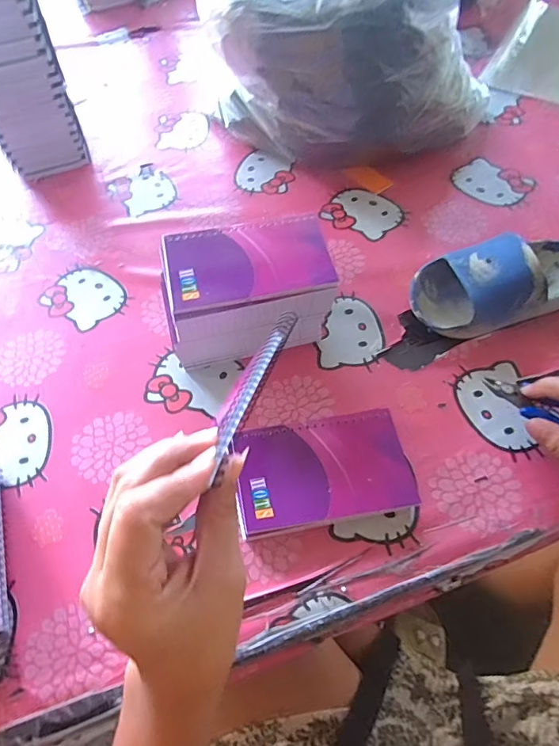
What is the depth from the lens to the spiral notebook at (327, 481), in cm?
36.7
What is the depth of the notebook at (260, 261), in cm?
37.8
